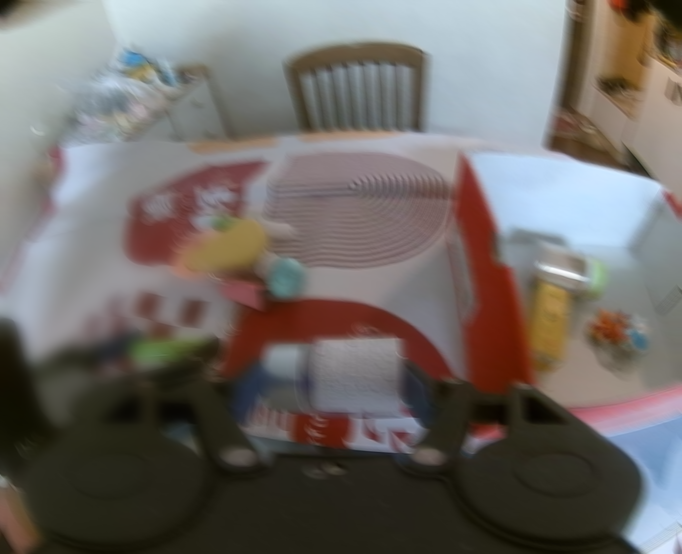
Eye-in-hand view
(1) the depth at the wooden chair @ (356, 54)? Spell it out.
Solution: Eighty-one centimetres.
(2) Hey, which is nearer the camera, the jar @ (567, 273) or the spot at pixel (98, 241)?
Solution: The jar @ (567, 273).
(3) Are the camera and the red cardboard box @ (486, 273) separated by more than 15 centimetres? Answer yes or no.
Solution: Yes.
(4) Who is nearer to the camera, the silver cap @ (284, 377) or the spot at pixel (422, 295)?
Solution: The silver cap @ (284, 377).
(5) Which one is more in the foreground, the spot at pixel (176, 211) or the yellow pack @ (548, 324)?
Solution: The yellow pack @ (548, 324).
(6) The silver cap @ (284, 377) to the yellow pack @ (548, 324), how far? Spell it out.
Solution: Twenty-two centimetres.
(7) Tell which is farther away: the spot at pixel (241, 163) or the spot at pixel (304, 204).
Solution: The spot at pixel (241, 163).
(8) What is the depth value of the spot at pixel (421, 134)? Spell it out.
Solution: Forty-four centimetres.
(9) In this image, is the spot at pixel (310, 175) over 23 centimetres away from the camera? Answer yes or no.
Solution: Yes.
